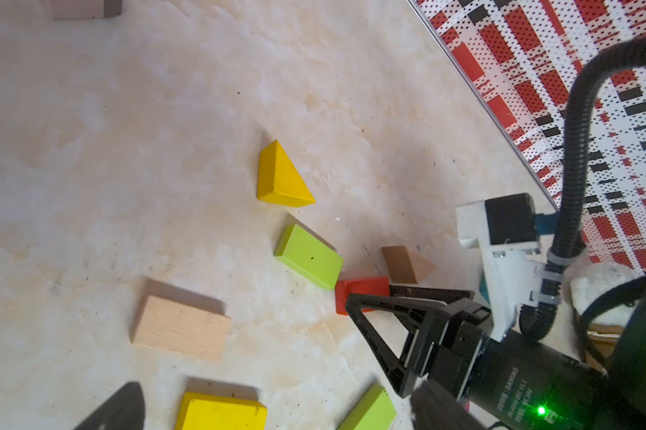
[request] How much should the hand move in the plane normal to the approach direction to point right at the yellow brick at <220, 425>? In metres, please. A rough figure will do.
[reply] Left: 0.04 m; down: 0.12 m.
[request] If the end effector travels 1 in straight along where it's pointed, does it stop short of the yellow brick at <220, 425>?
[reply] Yes.
